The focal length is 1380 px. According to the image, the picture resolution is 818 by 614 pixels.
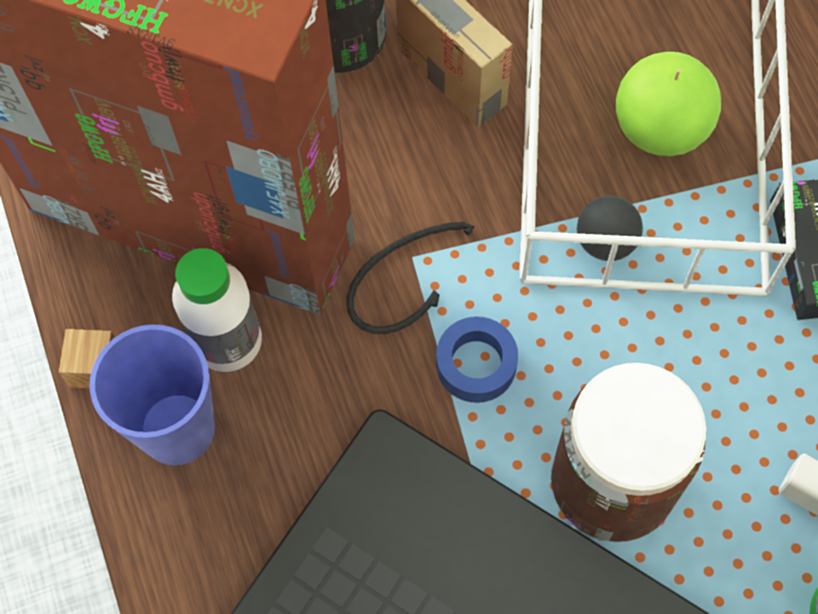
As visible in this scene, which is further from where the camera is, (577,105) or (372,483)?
(577,105)

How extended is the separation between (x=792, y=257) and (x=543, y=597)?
10.81 inches

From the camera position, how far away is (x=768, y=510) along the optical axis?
0.848 meters

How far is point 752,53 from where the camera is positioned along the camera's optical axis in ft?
3.192

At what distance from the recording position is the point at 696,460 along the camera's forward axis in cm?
74.0

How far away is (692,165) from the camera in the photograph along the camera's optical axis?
0.940 meters

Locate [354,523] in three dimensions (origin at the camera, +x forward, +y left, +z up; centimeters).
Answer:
(83.7, 3.3, -13.1)

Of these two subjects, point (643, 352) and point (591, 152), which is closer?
point (643, 352)

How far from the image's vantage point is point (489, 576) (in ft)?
2.703

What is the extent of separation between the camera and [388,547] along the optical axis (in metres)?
0.831

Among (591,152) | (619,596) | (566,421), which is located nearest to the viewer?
(566,421)

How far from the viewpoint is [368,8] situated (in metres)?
0.910

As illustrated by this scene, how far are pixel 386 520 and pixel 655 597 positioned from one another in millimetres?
167

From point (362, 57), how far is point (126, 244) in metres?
0.207

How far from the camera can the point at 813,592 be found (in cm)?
82.8

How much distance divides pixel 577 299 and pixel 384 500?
185 millimetres

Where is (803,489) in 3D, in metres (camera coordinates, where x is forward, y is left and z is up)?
(0.823, -0.235, -0.109)
